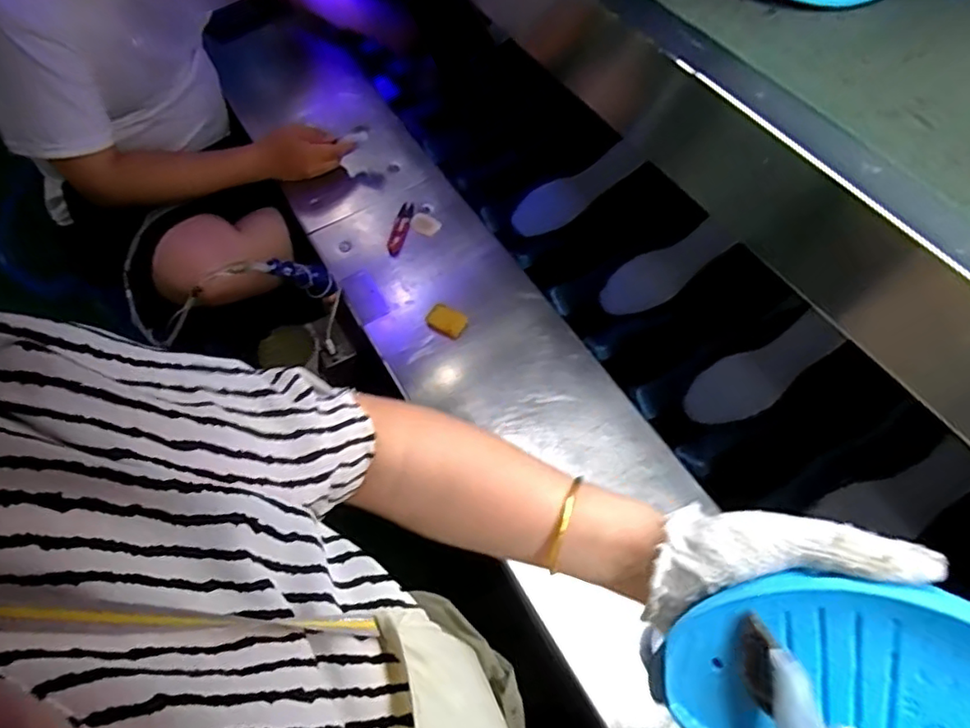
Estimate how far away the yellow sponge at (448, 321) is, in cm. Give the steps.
Endpoints: (428, 312), (464, 330)
True size ~ 5.6 cm
Apparent size = sqrt((464 - 428)**2 + (330 - 312)**2) = 40 px
Focal length ~ 620 px
Distance from the camera = focal length * true size / apparent size = 620 * 5.6 / 40 = 86.8 cm
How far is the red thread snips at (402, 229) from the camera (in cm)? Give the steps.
Endpoints: (409, 202), (391, 256)
True size ~ 8.7 cm
Apparent size = sqrt((409 - 391)**2 + (256 - 202)**2) = 57 px
Distance from the camera = focal length * true size / apparent size = 620 * 8.7 / 57 = 94.6 cm
